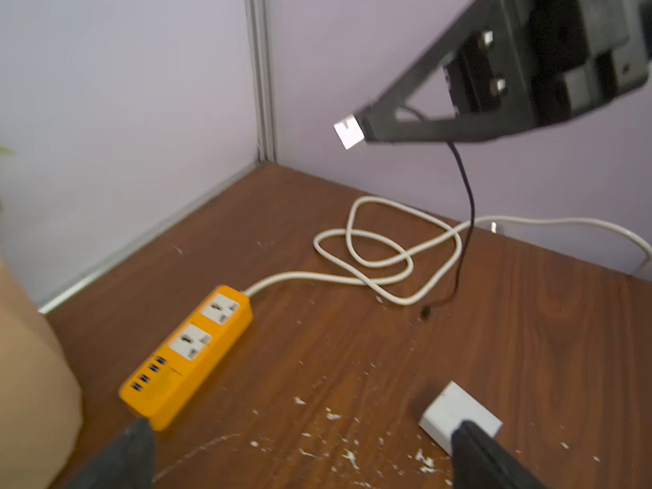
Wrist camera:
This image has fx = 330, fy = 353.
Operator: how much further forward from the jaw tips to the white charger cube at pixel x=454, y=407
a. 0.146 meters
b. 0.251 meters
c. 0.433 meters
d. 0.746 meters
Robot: a
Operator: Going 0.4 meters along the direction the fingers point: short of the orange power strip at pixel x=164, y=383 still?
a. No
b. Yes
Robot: a
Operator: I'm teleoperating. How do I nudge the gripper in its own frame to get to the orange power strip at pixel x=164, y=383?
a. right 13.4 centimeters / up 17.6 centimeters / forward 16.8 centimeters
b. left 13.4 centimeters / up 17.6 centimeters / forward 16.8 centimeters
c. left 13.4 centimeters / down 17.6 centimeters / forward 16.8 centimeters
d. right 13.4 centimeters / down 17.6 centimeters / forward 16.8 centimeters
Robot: c
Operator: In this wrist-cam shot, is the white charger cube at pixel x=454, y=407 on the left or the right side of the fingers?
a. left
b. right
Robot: b
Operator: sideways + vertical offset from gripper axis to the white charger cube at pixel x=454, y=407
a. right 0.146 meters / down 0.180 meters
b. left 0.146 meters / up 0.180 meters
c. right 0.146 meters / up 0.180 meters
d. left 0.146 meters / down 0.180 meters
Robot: a
